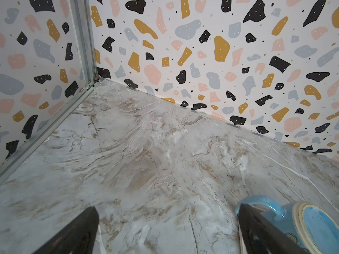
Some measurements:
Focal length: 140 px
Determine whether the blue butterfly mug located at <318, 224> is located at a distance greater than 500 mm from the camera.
no
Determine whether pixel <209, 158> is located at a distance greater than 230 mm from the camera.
yes
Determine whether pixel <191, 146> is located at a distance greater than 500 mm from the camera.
no
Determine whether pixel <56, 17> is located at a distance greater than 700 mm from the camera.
no
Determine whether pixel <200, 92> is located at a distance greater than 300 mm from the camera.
yes
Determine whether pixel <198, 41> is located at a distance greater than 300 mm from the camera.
yes
